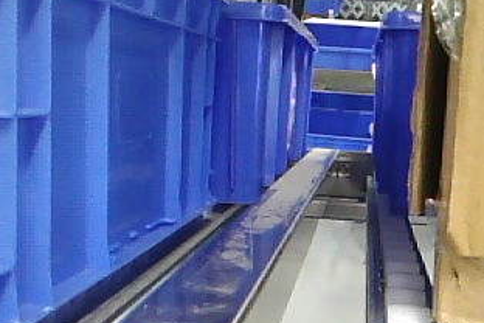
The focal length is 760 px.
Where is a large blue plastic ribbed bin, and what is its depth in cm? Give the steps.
Position in the image: (394, 53)
Edge pixels: (387, 194), (399, 11)
Apparent size = sqrt((399 - 387)^2 + (194 - 11)^2) = 183 px
True size ≈ 16.1 cm
Depth = focal length * true size / apparent size = 760 * 16.1 / 183 = 66.9 cm
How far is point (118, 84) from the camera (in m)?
0.386
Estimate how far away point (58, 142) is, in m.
0.315
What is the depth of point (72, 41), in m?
0.322
